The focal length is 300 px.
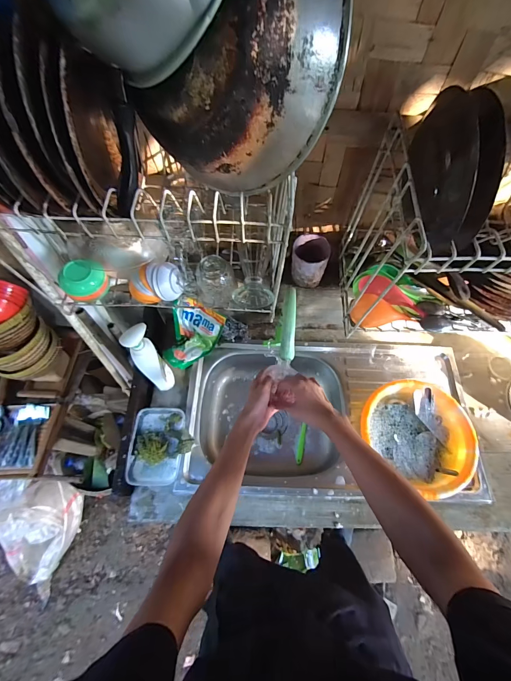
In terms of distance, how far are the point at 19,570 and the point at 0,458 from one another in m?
0.789

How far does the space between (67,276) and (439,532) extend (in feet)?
2.258

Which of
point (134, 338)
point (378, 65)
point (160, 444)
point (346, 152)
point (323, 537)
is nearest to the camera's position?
point (378, 65)

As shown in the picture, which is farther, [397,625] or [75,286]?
[397,625]

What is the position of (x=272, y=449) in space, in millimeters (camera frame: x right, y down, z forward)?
(53, 314, 868)

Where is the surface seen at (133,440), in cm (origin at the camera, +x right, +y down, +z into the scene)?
(-29.0, 24.1, 74.3)

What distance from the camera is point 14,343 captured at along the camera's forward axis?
0.874 meters

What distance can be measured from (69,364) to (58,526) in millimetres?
791

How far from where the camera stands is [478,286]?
55.9 centimetres

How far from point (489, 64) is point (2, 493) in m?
2.013

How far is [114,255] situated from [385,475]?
59.9 cm

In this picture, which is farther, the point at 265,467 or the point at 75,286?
the point at 265,467

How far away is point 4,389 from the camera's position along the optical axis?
41.32 inches

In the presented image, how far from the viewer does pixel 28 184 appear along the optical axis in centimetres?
33.5

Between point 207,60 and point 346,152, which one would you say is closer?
point 207,60

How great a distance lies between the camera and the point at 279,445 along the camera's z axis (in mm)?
871

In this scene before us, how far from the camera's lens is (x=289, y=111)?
282 mm

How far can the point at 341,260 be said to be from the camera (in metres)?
0.689

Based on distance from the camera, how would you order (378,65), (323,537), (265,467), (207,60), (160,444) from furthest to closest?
(323,537) → (265,467) → (160,444) → (378,65) → (207,60)

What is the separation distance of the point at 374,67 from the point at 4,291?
0.963m

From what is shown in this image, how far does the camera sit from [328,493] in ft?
2.308

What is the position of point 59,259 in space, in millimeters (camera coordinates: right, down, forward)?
(-407, -171, 651)

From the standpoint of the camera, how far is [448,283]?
56.1 cm
